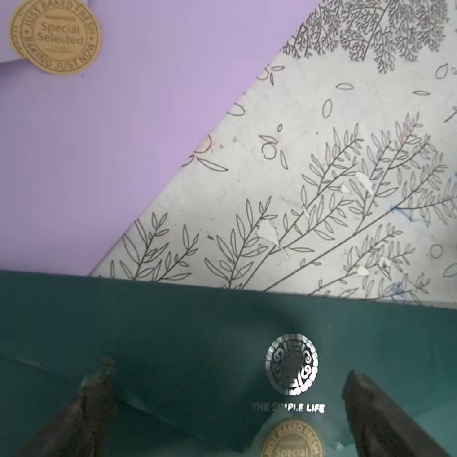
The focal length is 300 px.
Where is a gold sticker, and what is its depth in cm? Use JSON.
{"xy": [54, 23], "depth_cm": 10.1}
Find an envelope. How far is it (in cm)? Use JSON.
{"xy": [33, 328], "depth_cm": 9.4}
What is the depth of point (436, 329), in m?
0.122
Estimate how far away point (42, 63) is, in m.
0.100
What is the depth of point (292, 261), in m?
0.114
